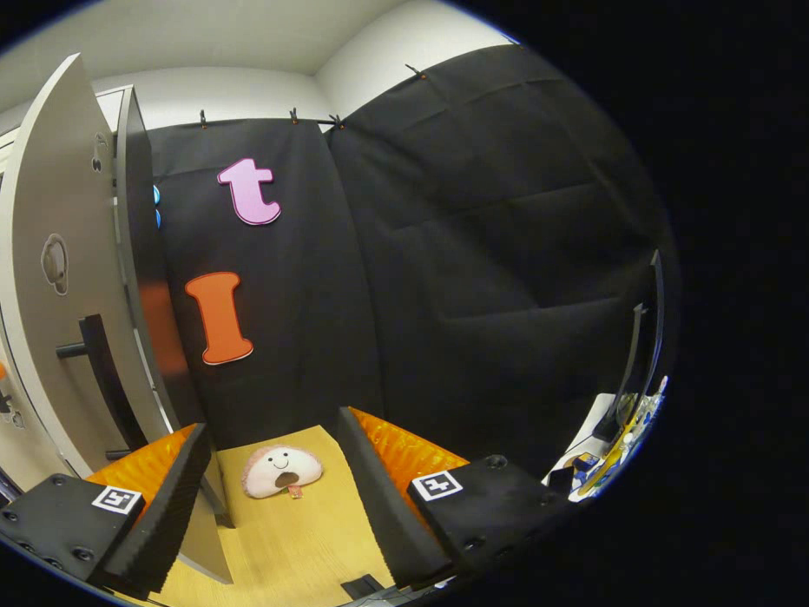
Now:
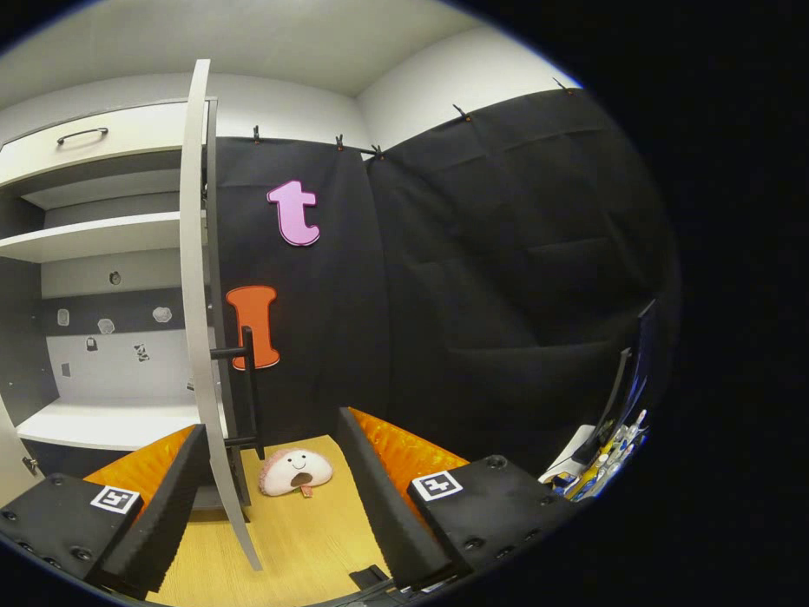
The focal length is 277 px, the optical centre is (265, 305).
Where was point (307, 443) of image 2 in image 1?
[292, 438]
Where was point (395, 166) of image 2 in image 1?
[356, 132]
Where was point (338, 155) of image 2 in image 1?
[293, 128]
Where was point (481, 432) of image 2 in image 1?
[487, 406]
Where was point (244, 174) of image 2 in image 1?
[192, 159]
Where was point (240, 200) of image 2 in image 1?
[189, 186]
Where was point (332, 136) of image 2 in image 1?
[286, 111]
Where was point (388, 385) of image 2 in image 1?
[380, 365]
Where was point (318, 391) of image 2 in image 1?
[302, 378]
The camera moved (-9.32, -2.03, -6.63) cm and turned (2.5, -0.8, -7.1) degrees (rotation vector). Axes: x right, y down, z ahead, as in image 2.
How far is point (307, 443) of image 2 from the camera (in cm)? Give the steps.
Match in image 1: (292, 438)
Lens distortion: too large to triangulate
Depth by eye ~ 84.2 cm
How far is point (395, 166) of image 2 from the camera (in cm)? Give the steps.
Match in image 1: (356, 132)
Lens distortion: too large to triangulate
Depth by eye ~ 102.6 cm
